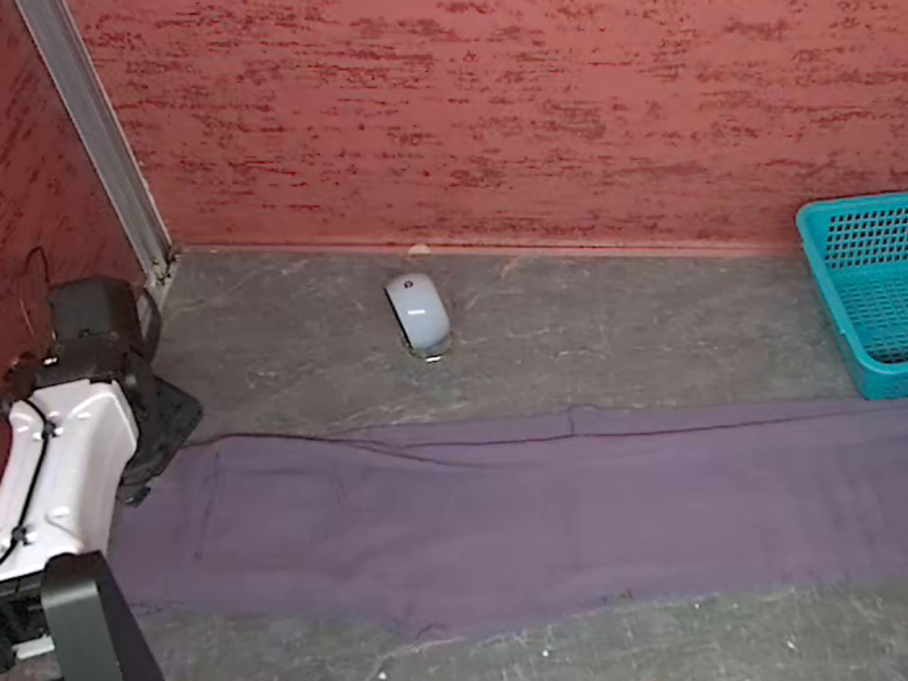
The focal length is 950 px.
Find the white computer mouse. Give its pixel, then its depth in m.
(413, 297), 1.080 m
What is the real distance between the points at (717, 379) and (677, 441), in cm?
9.7
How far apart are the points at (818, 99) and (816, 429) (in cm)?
37.7
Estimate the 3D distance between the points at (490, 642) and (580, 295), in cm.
46.5
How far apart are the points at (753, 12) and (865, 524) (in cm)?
54.8
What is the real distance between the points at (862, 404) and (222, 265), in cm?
81.7
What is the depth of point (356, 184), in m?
1.197
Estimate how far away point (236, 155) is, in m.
1.156
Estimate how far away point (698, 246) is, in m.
1.268
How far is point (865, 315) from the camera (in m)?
1.177
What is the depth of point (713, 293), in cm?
121.0
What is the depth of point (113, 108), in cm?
110.5
